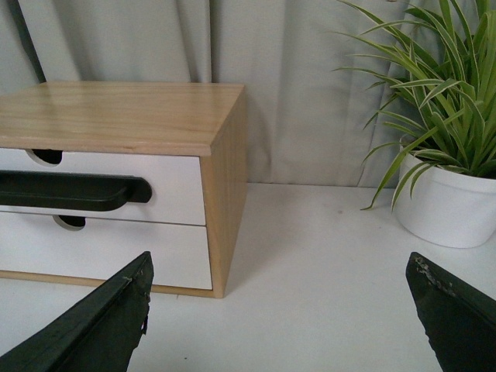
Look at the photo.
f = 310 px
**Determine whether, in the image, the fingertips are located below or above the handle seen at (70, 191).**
Below

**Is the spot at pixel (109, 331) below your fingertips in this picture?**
Yes

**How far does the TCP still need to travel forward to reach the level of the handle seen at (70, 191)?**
17.8 cm

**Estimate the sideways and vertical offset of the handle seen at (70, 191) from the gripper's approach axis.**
Left 18.0 cm; down 8.0 cm

